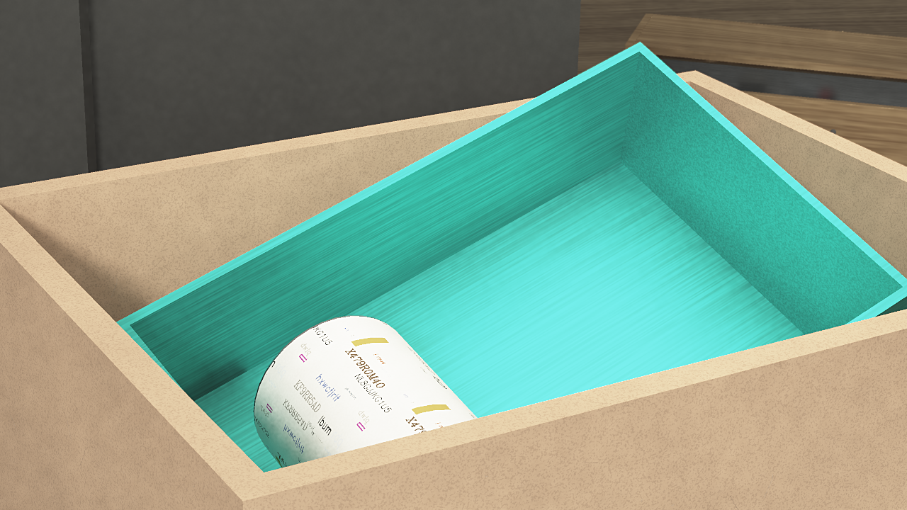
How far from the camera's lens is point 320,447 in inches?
30.85

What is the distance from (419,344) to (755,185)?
0.555 ft

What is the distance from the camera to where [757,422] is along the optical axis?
0.73 metres

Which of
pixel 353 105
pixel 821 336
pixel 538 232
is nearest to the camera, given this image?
pixel 821 336

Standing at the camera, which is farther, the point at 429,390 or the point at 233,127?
the point at 233,127

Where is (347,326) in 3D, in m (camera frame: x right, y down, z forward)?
(-0.044, 0.030, 0.823)

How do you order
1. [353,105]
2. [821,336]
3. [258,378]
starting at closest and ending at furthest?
[821,336]
[258,378]
[353,105]

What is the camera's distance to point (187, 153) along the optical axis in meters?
1.10

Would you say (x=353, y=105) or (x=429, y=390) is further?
(x=353, y=105)

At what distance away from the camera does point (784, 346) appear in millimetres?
742

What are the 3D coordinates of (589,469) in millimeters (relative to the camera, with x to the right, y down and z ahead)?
(48, 76, 700)

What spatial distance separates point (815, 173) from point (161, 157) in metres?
0.36

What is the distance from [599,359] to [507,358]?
42mm

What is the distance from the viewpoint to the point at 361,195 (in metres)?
0.86

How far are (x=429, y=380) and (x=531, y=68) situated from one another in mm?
319

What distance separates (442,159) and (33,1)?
280mm

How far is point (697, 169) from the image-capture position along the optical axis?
934mm

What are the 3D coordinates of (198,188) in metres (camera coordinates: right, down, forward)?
(-0.117, -0.031, 0.911)

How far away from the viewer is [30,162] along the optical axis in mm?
1071

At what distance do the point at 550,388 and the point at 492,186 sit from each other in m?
0.10

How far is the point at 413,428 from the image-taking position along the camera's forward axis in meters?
0.77

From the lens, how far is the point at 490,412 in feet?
2.91
